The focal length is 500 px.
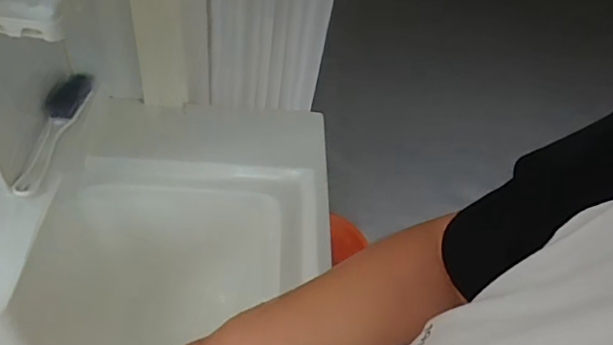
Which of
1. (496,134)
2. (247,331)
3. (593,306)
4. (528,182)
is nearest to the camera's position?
(593,306)

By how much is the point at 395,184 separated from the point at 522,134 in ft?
1.645

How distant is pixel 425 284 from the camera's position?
0.407 meters

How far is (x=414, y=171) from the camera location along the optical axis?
1945 millimetres

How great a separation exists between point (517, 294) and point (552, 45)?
56.14 inches

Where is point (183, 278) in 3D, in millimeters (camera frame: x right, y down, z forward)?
(-156, 134, 626)

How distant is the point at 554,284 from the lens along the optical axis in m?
0.246

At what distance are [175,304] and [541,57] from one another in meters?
1.407

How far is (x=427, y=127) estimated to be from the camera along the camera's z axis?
179.7 cm

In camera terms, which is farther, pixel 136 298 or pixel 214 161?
pixel 214 161

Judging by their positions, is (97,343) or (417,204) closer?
(97,343)

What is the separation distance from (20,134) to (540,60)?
151.2cm

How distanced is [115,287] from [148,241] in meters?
0.067

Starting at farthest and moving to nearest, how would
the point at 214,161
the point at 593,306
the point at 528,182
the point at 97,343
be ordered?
the point at 214,161 → the point at 97,343 → the point at 528,182 → the point at 593,306

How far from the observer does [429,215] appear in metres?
2.108

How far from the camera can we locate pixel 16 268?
0.587 meters

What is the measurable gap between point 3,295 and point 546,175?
597mm

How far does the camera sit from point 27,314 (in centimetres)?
55.2

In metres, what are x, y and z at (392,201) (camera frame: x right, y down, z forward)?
(0.345, 0.118, 2.035)

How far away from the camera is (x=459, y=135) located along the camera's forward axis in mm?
1798

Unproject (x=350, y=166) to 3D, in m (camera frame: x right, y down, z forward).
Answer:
(0.152, -0.020, 1.745)

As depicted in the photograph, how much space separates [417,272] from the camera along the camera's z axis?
0.408 m

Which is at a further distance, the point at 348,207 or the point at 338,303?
the point at 348,207
